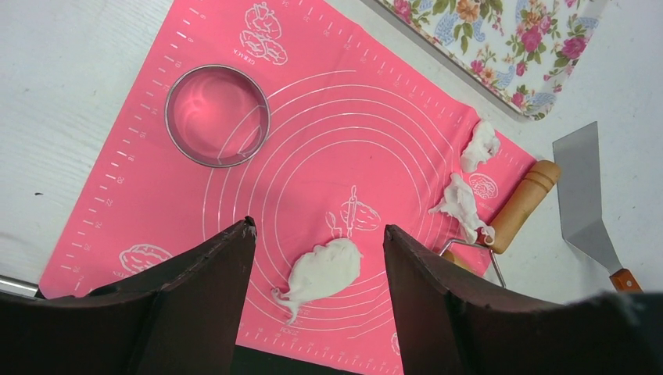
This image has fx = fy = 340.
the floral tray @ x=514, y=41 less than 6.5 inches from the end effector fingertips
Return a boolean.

false

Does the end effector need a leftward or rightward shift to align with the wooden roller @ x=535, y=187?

right

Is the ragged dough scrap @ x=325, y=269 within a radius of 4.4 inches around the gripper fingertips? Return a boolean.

false

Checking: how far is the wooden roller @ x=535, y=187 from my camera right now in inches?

14.2 inches

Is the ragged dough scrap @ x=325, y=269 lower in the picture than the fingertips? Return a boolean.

true

